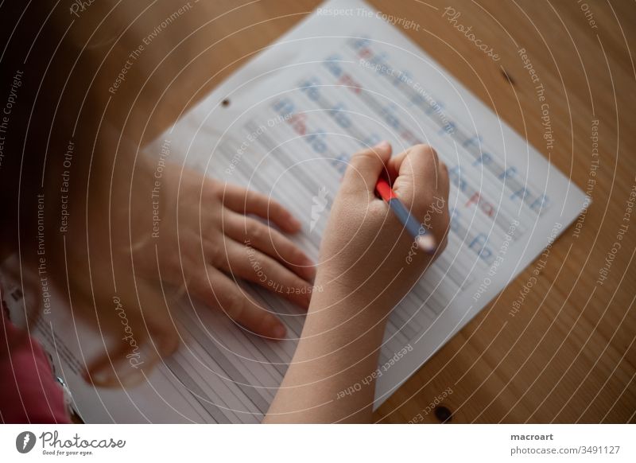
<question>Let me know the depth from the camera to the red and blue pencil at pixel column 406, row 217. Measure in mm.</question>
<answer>329</answer>
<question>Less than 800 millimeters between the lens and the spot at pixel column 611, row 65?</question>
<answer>Yep.</answer>
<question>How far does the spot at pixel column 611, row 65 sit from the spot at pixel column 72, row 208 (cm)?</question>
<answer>23.7</answer>
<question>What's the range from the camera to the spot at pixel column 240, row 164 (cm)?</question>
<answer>35.5</answer>
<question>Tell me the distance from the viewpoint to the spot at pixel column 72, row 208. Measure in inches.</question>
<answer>13.1</answer>
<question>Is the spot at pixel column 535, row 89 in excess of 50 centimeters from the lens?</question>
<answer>Nope.</answer>
